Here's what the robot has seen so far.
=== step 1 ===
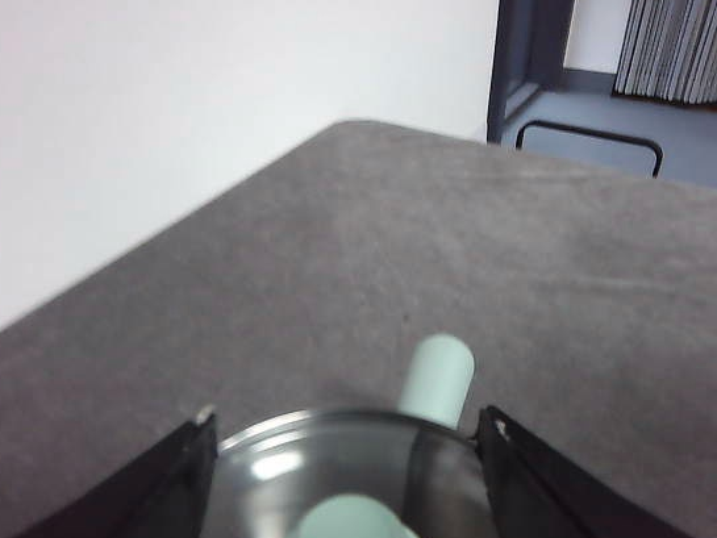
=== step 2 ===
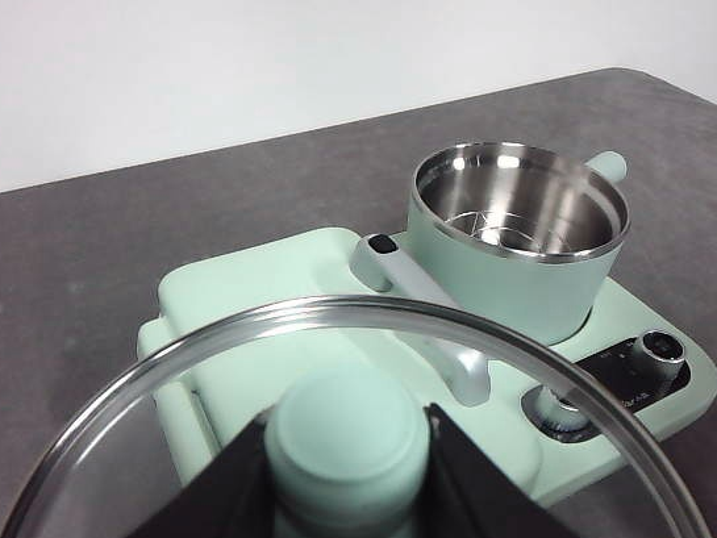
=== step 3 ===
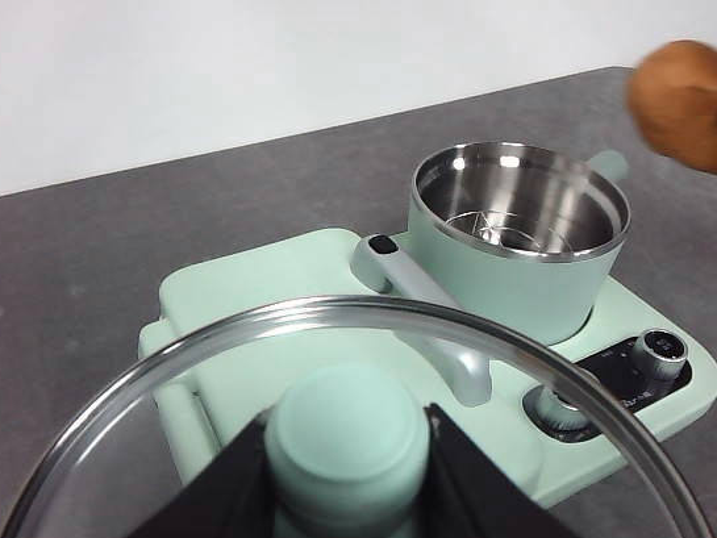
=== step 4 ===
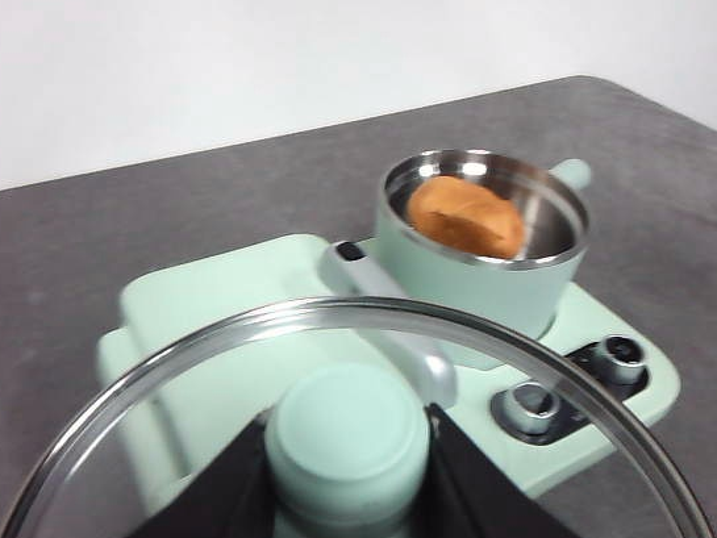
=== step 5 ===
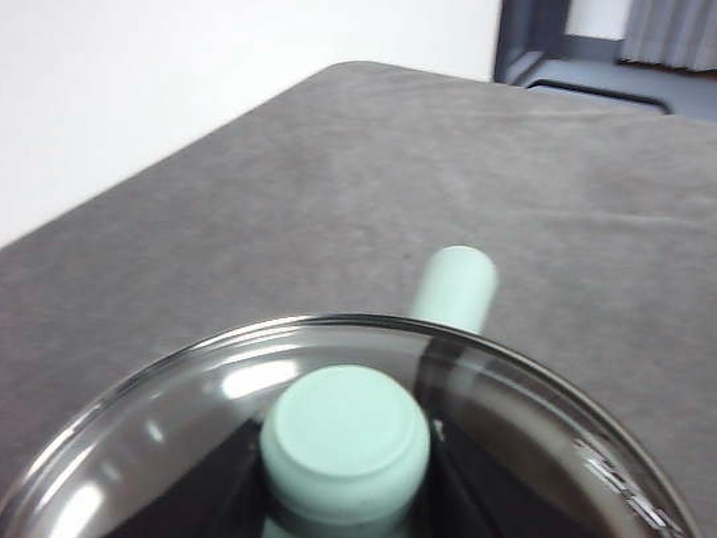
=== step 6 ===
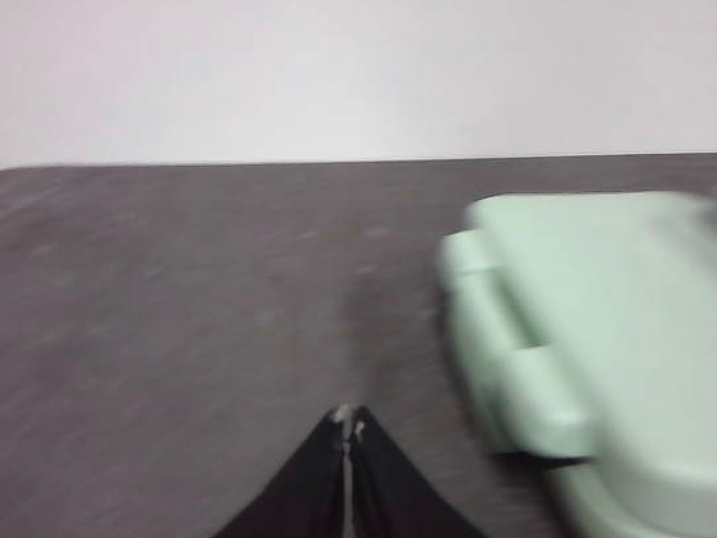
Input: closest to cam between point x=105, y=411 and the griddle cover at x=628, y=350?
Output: The griddle cover at x=628, y=350
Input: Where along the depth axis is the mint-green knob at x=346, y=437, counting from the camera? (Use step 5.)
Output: Approximately 0.104m
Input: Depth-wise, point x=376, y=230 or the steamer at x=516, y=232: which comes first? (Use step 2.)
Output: The steamer at x=516, y=232
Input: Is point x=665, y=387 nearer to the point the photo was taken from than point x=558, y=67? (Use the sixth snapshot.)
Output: Yes
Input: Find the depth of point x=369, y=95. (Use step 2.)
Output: Approximately 0.824m
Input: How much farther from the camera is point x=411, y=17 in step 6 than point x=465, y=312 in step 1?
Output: 0.151m
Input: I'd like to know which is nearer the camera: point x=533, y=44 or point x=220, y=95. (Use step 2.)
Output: Point x=220, y=95
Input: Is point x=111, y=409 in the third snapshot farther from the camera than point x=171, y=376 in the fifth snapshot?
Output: No
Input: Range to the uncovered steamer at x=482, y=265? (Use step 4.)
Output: Approximately 0.392m
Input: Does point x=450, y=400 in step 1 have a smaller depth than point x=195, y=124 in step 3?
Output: Yes
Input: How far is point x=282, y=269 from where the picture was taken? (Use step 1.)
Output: Approximately 0.560m
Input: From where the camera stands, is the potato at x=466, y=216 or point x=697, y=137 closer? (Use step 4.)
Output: The potato at x=466, y=216
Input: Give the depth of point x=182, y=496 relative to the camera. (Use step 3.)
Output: Approximately 0.085m
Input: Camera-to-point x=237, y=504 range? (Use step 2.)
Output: Approximately 0.082m
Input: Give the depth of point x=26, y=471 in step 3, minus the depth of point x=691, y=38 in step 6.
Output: -0.292m
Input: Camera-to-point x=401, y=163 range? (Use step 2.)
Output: Approximately 0.751m
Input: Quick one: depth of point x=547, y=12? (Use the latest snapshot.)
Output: Approximately 0.667m
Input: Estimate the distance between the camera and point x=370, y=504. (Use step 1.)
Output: Approximately 0.158m
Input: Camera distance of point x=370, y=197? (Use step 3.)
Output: Approximately 0.685m
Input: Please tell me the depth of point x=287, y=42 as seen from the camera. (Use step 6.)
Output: Approximately 0.663m
